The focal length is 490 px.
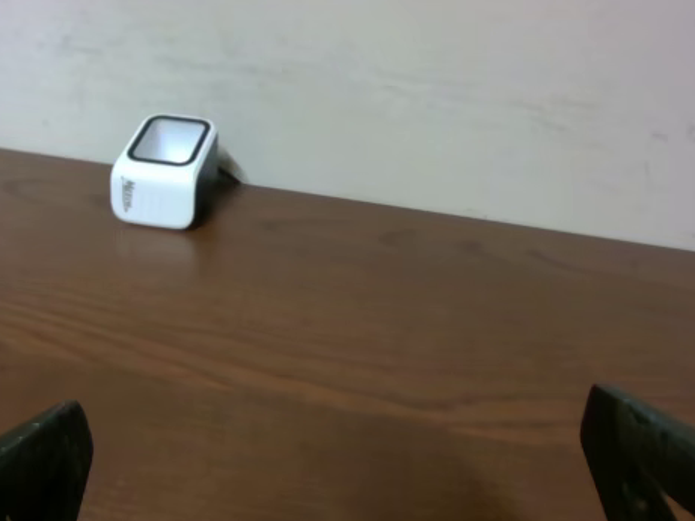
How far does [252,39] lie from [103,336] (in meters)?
0.371

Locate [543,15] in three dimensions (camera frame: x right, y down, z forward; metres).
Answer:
(0.202, -0.253, 0.510)

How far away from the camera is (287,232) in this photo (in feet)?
1.714

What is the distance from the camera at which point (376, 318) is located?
1.349 feet

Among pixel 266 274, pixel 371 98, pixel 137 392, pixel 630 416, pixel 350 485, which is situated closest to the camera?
pixel 630 416

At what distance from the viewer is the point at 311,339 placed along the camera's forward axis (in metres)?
0.378

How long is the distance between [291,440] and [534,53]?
1.527ft

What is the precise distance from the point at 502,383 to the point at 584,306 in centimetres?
15.8

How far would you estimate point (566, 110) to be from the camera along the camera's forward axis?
0.551 meters

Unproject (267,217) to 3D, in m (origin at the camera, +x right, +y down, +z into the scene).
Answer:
(-0.091, -0.048, 0.549)

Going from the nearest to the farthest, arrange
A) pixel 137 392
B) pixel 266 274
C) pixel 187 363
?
pixel 137 392 → pixel 187 363 → pixel 266 274

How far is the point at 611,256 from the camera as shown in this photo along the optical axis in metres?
0.569

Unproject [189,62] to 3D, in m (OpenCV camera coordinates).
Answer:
(-0.187, -0.234, 0.567)

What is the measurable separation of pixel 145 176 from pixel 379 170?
27.7 centimetres

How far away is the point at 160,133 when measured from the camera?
1.624 feet

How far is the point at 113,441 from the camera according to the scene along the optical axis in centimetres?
27.8

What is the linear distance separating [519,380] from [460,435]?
80 millimetres

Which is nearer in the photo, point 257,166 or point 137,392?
point 137,392

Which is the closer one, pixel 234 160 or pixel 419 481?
pixel 419 481

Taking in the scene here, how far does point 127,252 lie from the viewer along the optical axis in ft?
1.478

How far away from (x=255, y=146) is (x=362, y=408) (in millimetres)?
394

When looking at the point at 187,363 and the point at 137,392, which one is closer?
the point at 137,392

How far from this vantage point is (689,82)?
0.525m
